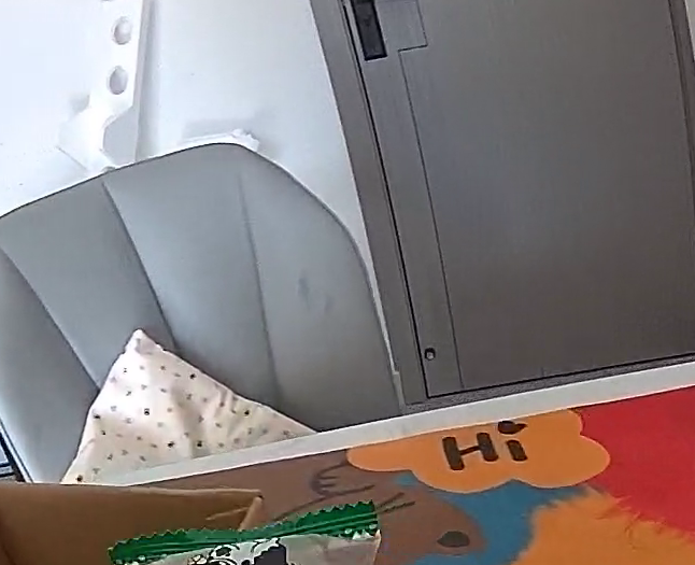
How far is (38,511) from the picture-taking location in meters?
0.338

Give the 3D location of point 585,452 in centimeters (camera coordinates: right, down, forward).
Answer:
(14.5, 9.7, 46.3)

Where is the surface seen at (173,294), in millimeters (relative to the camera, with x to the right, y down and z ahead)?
(-206, 12, 947)

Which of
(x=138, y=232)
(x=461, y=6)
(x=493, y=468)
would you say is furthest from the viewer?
(x=461, y=6)

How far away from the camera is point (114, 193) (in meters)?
0.961

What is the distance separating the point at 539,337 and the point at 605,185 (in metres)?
0.426

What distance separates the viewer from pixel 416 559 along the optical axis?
15.71 inches

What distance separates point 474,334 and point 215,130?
31.77 inches

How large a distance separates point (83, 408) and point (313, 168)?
1.157 meters

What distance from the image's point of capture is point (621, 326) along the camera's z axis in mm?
2020

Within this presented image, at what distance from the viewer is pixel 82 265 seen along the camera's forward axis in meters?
0.897

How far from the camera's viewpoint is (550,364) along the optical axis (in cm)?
205.5

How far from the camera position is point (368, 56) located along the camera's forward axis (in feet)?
5.958

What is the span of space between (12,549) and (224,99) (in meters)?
1.604

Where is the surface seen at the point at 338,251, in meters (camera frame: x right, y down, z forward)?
(-0.010, -0.037, 0.946)

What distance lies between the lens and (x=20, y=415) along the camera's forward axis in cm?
77.8

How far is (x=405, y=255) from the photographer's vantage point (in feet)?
6.441

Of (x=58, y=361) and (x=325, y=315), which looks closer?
(x=58, y=361)

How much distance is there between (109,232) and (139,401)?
0.215 metres

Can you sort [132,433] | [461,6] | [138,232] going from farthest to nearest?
[461,6] > [138,232] > [132,433]

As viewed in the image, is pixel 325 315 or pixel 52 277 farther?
pixel 325 315

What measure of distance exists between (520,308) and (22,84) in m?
1.344
